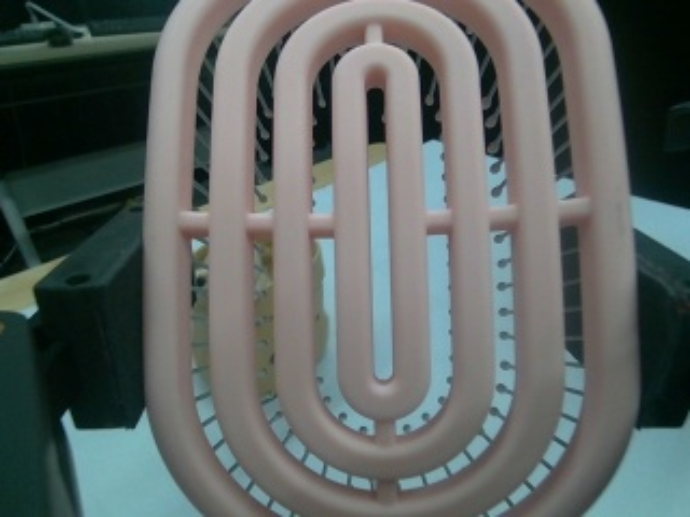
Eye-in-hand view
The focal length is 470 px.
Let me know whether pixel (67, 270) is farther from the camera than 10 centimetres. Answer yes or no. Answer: No.
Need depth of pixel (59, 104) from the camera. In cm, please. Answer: Approximately 145.9 centimetres.
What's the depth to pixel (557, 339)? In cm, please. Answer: Around 6.5 centimetres.
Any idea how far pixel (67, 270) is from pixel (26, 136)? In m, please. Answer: My estimate is 1.692 metres.
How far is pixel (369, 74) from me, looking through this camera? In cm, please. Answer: Somewhere near 7.2 centimetres.
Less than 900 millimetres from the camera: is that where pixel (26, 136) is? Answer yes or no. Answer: No.
